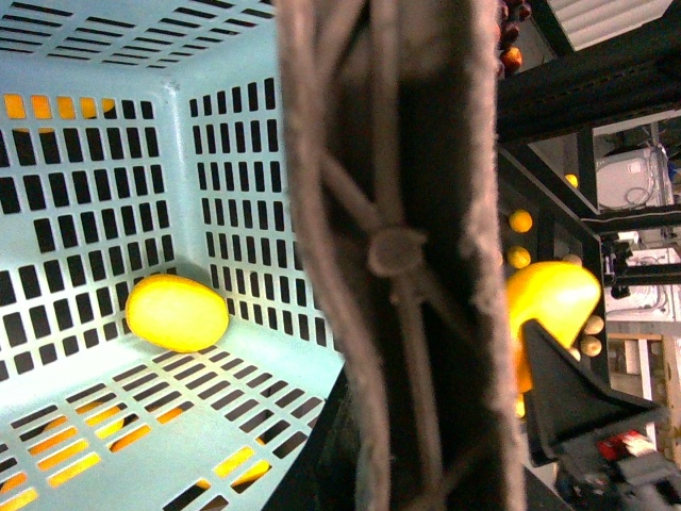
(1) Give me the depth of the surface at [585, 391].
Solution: ~8.2 cm
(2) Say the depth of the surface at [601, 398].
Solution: ~7.9 cm
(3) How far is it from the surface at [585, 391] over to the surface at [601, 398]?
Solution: ~0.3 cm
